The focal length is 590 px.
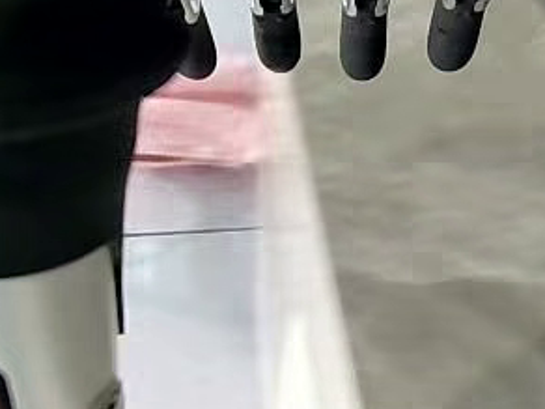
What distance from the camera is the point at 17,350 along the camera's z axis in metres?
0.077

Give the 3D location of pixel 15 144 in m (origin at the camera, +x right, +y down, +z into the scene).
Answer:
(-0.024, -0.005, 0.059)

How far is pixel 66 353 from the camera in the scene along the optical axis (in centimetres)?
8.2

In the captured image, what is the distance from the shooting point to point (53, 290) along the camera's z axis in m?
0.075

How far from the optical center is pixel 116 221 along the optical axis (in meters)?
0.082

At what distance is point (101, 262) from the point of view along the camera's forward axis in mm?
82

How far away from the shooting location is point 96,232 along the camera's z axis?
7.7 cm

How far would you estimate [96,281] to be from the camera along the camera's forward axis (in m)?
0.082

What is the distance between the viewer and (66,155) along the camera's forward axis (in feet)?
0.212

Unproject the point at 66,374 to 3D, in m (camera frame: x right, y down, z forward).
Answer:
(-0.029, 0.024, 0.084)

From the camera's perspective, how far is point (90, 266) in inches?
3.13
